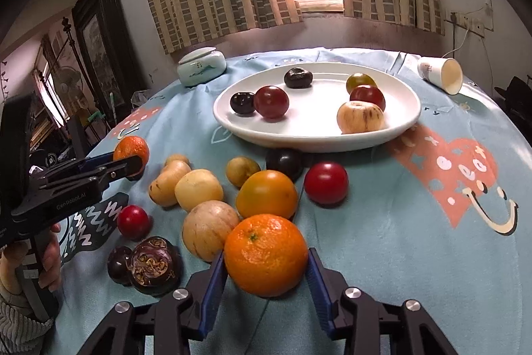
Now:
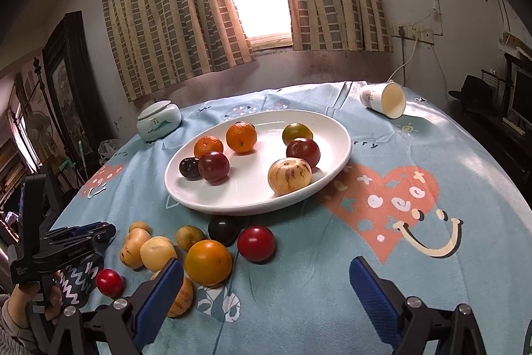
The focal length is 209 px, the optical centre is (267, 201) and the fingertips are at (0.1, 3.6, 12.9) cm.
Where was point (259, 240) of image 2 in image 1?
[332, 177]
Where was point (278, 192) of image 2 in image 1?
[351, 131]
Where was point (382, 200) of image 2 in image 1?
[451, 164]
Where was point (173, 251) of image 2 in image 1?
[219, 187]
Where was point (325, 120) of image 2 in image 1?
[388, 78]
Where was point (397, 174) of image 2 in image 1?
[460, 144]
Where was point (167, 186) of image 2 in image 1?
[217, 115]
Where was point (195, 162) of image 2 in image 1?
[250, 97]
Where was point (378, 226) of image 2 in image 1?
[449, 188]
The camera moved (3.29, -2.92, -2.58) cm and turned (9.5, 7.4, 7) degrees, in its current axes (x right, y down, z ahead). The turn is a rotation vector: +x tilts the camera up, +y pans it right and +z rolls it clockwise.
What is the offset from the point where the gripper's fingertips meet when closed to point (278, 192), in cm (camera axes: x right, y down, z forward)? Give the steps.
In image 1: (351, 131)
Lens distortion: too large to triangulate
Depth ~ 21.0 cm
Right of the camera = (x - centre x) * depth / focal length = (278 - 267) * 21.0 / 209 = 1.1 cm
Down from the camera = (y - centre y) * depth / focal length = (192 - 201) * 21.0 / 209 = -0.9 cm
Offset = (right, down, depth) - fingertips = (1.1, -0.9, 21.0) - (0.1, 3.6, 12.9) = (1.0, -4.5, 8.1) cm
Would the fingertips close on that exact spot? no
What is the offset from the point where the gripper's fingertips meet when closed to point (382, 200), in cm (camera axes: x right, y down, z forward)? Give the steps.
In image 1: (451, 164)
Lens distortion: too large to triangulate
Depth ~ 19.4 cm
Right of the camera ~ 11.9 cm
Down from the camera ~ 0.0 cm
Offset = (right, down, depth) - fingertips = (11.9, 0.0, 19.4) - (0.1, 3.6, 12.9) = (11.8, -3.6, 6.5) cm
Would the fingertips close on that exact spot? no
